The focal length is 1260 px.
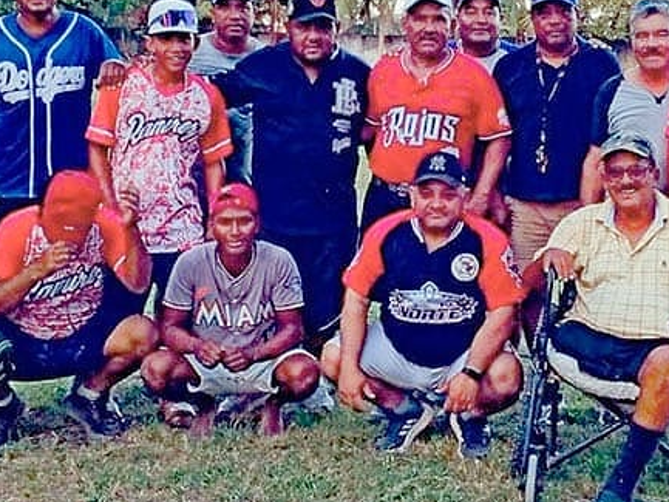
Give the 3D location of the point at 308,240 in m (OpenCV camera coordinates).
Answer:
(-0.12, -0.05, 5.79)

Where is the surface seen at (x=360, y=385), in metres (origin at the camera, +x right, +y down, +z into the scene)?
(0.11, 0.56, 5.32)

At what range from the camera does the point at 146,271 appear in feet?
18.2

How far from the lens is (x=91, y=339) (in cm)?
551

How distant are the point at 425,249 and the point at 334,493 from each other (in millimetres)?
1084

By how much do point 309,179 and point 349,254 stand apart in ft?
1.44

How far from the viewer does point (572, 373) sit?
4672 mm

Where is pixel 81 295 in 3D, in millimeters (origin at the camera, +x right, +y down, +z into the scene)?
(-1101, 195, 5453)

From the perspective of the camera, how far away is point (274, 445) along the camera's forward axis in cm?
542

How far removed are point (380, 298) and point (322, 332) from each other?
648 millimetres

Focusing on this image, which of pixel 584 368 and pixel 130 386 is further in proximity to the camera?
pixel 130 386

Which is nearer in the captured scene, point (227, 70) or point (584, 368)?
point (584, 368)

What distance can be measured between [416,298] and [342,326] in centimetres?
35

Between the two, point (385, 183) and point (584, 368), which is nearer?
point (584, 368)

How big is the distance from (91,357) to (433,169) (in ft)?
5.62

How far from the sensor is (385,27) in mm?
39601

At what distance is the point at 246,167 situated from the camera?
624 centimetres

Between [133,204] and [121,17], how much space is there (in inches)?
1464

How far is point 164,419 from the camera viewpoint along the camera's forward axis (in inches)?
224

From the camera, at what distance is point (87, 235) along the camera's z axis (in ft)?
17.7

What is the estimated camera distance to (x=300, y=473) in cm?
505
